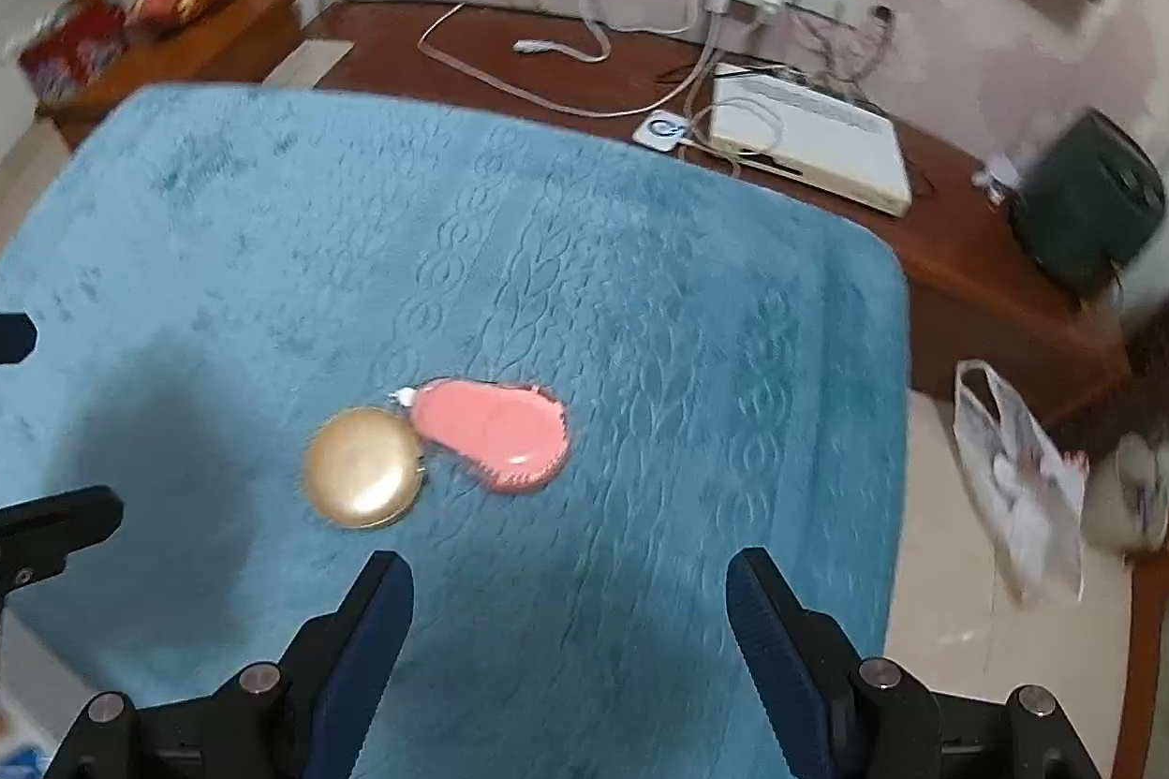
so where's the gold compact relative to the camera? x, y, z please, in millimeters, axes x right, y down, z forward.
(-84, 24, 226)
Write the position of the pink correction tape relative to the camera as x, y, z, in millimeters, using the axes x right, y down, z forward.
(-30, 11, 235)
